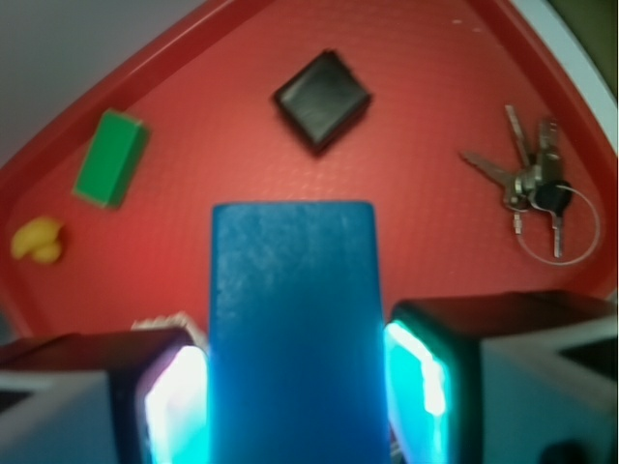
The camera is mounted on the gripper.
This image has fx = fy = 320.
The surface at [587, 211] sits 19.6 cm from the camera.
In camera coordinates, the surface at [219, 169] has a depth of 21.1 cm.
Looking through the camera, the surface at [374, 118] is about 20.5 cm away.
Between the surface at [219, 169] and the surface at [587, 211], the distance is 24.8 cm.
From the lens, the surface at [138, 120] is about 21.4 cm away.
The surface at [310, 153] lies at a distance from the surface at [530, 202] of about 14.5 cm.
